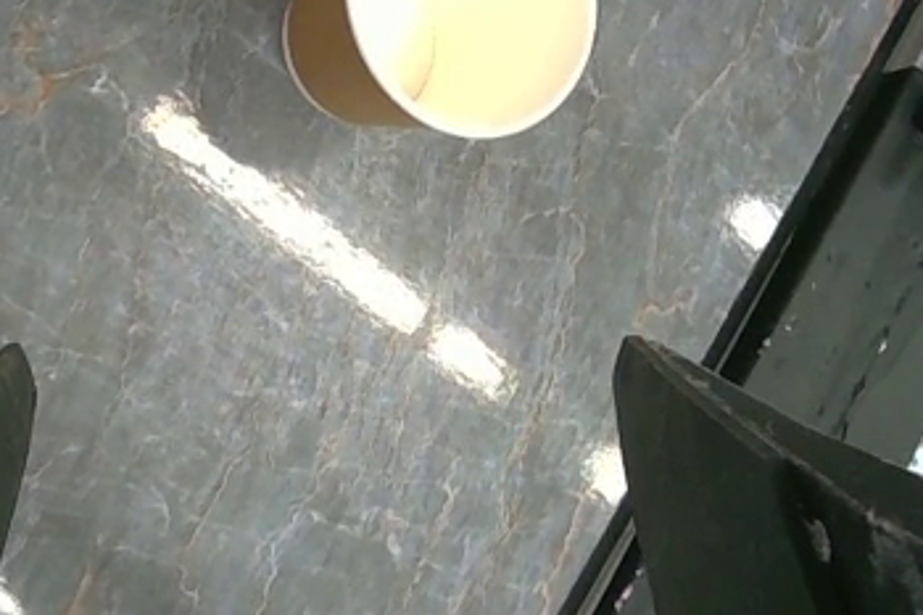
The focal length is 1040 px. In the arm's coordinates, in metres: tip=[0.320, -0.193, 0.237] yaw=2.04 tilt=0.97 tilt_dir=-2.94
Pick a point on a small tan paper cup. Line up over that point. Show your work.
Small tan paper cup: pixel (449, 19)
Going straight down, the gripper lands at: (96, 319)
Error right in the picture: about 0.133 m
Error up in the picture: about 0.113 m
Picture right, in the arm's axes = (cos(yaw), sin(yaw)) = (cos(2.04), sin(2.04)) = (-0.452, 0.892)
Picture up, in the arm's axes = (-sin(yaw), cos(yaw)) = (-0.892, -0.452)
Move = error right * picture right + error up * picture up = 0.133 * (-0.452, 0.892) + 0.113 * (-0.892, -0.452) = (-0.161, 0.068) m
Target = tip + move = (0.320, -0.193) + (-0.161, 0.068) = (0.159, -0.125) m
Length of the move = sqrt((-0.161)^2 + 0.068^2) = 0.175 m
Already lined up (within 0.02 m)? 0.175 >= 0.02, so no
